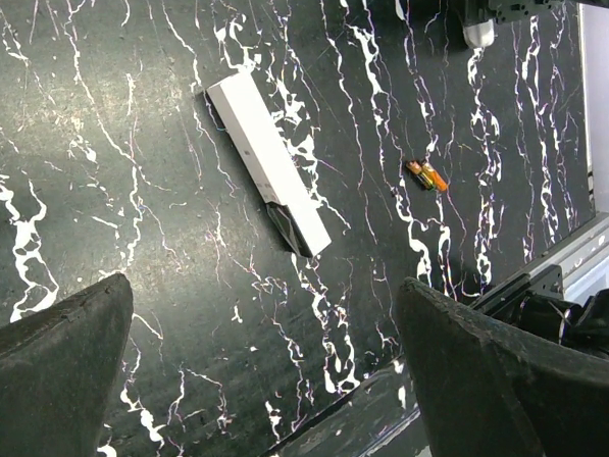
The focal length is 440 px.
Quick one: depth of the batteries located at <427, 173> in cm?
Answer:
45.9
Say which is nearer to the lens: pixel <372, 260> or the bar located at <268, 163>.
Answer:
bar located at <268, 163>
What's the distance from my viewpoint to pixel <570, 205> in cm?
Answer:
66.9
